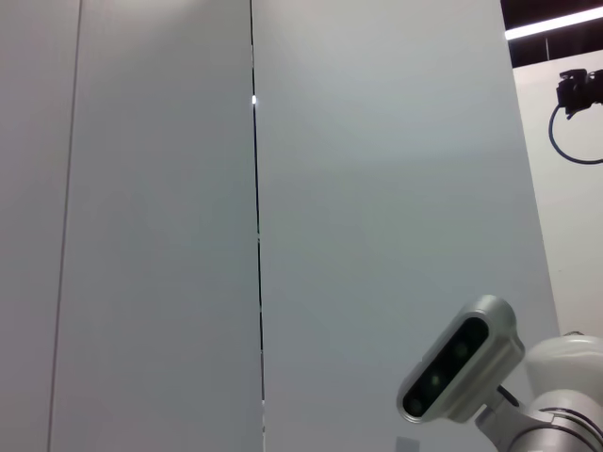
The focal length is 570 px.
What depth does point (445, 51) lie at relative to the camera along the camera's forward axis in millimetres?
879

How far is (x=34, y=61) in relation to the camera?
19.72 inches

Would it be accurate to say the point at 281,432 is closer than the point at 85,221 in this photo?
No

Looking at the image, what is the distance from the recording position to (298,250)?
862mm

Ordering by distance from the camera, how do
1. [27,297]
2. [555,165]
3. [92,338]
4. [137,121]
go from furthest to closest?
[555,165]
[137,121]
[92,338]
[27,297]

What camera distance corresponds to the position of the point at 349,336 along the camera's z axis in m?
0.80

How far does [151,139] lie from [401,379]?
0.44 meters

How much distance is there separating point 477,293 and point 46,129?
548 mm

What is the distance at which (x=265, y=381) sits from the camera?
0.82m

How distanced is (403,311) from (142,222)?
37.5 cm

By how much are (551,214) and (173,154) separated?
7.720ft

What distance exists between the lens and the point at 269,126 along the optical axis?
942mm

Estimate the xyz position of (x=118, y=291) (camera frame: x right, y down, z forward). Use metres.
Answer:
(-0.169, 0.061, 0.552)

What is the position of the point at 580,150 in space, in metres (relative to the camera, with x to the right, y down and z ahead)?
(1.308, -0.359, 2.654)

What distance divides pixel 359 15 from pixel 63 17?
538 millimetres

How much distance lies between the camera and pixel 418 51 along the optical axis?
89.3cm

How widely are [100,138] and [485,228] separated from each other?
505 millimetres

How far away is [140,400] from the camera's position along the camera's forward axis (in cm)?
55.8

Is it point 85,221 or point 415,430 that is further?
point 415,430

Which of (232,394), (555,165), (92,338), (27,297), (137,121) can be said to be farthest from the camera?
(555,165)

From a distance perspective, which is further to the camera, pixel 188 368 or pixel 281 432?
pixel 281 432

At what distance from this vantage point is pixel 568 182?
264.6 centimetres

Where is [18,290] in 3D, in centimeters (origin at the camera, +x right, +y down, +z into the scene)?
(-21.0, 4.7, 44.0)
